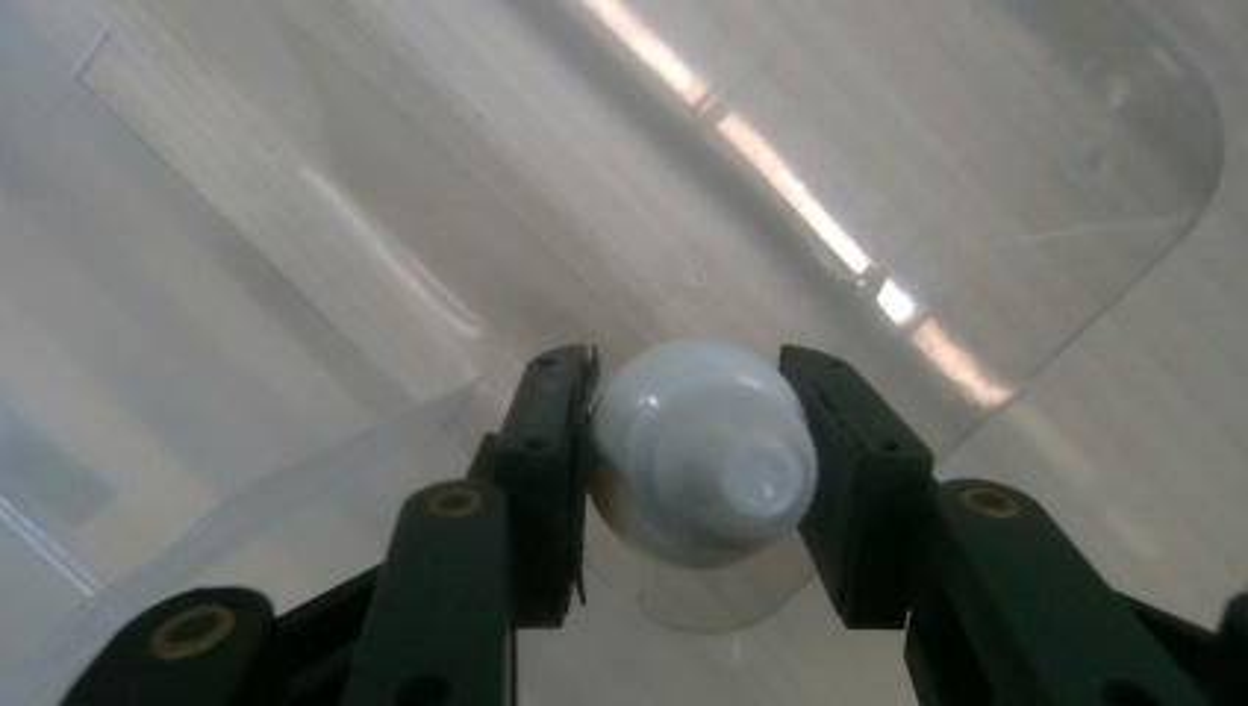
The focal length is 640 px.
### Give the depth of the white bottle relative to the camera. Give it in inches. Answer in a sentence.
The white bottle sits 2.8 inches from the camera.

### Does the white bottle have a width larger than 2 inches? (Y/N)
N

